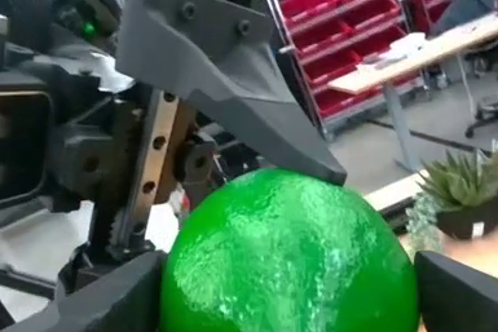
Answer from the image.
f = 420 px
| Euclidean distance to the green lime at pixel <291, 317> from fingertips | 3.1 cm |
